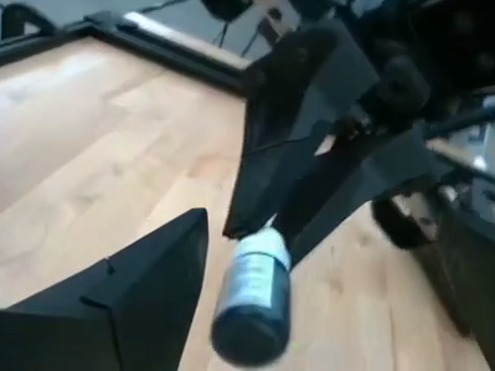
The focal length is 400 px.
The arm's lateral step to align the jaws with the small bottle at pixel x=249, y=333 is 0.02 m left.
